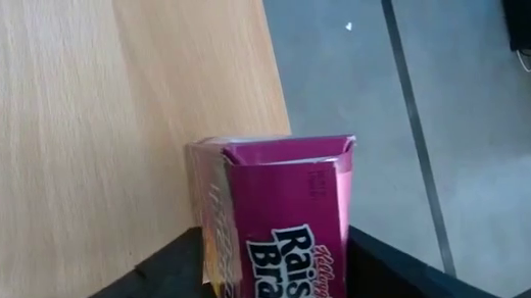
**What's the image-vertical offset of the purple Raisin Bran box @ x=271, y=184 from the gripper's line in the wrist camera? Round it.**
3 cm up

